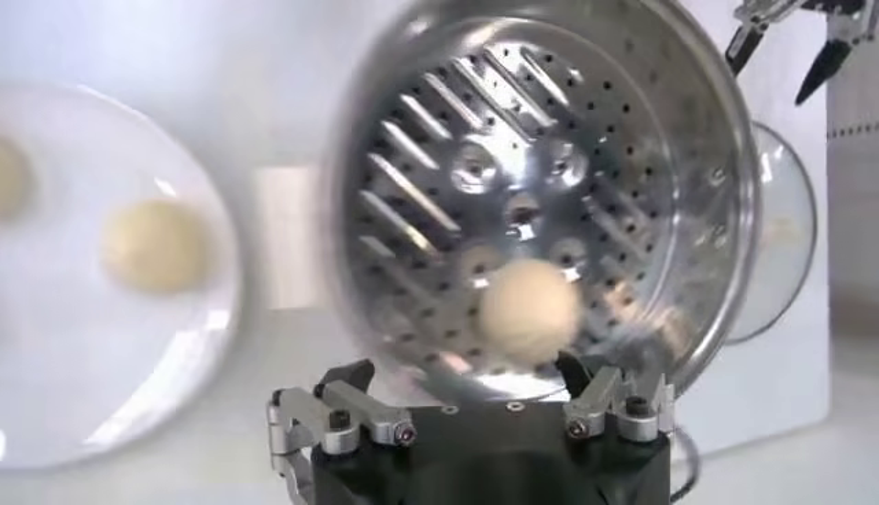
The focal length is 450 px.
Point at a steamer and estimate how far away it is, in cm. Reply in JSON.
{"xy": [453, 144], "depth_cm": 32.4}
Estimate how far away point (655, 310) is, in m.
0.369
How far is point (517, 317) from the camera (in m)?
0.309
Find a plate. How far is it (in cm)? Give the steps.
Location: (69, 343)
Edges: (122, 104), (122, 446)
Size in the image = 446 - 104 = 342 px
Actual size ~ 30.8 cm
Depth = focal length * actual size / size in the image = 450 * 30.8 / 342 = 40.5 cm
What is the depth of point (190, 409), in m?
0.433
